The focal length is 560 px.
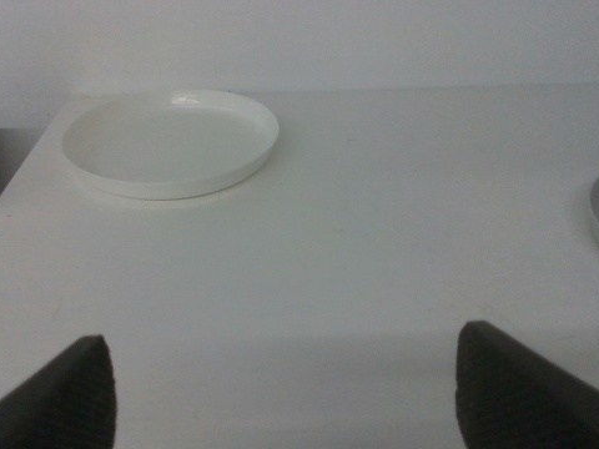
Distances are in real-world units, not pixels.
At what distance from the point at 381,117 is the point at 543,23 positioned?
0.643ft

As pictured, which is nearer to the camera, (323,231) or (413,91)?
(323,231)

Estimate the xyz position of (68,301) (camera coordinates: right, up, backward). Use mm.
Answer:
(-140, -47, -338)

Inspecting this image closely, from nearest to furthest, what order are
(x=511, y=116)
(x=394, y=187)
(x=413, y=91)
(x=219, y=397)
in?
1. (x=219, y=397)
2. (x=394, y=187)
3. (x=511, y=116)
4. (x=413, y=91)

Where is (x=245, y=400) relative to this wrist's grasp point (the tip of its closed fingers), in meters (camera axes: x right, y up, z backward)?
(-0.026, -0.058, -0.158)

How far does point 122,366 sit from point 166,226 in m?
0.133

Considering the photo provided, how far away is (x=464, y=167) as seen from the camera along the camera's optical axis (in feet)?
1.564

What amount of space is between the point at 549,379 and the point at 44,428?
3.08 inches

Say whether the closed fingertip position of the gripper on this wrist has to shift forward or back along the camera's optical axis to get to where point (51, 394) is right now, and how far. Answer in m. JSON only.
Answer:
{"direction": "back", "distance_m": 0.031}

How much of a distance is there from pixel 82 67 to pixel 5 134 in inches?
4.97

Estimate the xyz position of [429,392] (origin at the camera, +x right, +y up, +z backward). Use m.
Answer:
(0.064, -0.083, -0.282)

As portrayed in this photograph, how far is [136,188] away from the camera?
42.3 cm

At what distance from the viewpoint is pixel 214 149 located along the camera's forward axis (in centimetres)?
50.4

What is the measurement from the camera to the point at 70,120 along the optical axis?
0.570 meters

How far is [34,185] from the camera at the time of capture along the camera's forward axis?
1.510 feet

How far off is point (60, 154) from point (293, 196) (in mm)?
226

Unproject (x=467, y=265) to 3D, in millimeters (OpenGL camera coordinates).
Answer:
(107, -26, -366)

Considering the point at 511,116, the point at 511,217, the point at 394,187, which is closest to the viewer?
the point at 511,217

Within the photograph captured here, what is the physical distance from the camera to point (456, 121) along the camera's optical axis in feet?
1.828

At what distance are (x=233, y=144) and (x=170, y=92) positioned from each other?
115mm

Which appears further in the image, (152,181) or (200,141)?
(200,141)

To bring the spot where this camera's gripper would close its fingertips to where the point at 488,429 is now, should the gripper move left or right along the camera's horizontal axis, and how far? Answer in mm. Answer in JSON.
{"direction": "right", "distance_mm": 35}

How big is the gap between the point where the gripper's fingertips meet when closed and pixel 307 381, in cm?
17.6

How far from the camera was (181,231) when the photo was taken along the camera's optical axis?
40.2 cm

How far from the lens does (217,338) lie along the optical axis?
31.2cm

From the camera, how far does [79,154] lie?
0.486 m

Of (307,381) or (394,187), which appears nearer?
(307,381)
